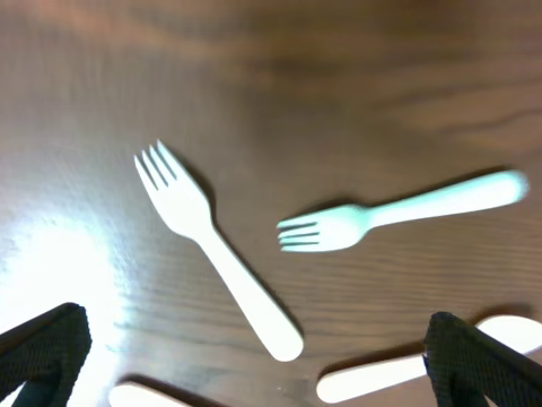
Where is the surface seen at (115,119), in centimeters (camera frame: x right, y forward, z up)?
(-8.6, 19.9, 4.7)

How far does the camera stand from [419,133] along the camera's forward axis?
230 millimetres

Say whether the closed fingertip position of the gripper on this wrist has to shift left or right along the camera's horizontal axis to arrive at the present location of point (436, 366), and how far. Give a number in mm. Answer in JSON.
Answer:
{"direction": "right", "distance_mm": 45}

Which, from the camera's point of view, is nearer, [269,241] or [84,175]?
[84,175]

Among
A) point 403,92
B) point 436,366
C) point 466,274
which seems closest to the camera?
point 436,366

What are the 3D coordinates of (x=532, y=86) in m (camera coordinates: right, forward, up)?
(0.164, 0.236, 0.074)

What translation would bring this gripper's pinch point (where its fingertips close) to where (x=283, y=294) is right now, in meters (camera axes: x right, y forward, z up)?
(0.013, 0.142, -0.024)

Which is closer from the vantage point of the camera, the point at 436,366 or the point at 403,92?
the point at 436,366

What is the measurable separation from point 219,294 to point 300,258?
5.6 centimetres

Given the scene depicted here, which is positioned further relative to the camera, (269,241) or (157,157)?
(269,241)

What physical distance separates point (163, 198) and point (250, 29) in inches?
4.17

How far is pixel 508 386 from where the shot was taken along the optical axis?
0.067 m

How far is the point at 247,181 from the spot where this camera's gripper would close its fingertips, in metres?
0.133

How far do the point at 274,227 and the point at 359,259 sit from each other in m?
0.060

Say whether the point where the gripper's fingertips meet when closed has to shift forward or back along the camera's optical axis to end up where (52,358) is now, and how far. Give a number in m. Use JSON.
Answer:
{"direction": "back", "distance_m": 0.017}

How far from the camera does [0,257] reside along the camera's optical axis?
0.666 feet

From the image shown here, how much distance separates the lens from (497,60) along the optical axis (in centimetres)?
22.9

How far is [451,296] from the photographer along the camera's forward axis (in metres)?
0.258

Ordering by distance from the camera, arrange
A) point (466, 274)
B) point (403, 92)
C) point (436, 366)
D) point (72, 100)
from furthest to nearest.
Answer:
point (466, 274)
point (403, 92)
point (72, 100)
point (436, 366)

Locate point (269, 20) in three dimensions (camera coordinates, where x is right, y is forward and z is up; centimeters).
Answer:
(-0.1, 20.2, 10.1)

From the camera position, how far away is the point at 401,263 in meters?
0.246

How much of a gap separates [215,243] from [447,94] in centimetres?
16.9

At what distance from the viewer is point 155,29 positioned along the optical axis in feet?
0.634

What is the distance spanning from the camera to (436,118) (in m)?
0.230

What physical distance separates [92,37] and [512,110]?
0.254 metres

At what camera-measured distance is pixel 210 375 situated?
0.787 feet

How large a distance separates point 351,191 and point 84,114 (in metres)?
0.162
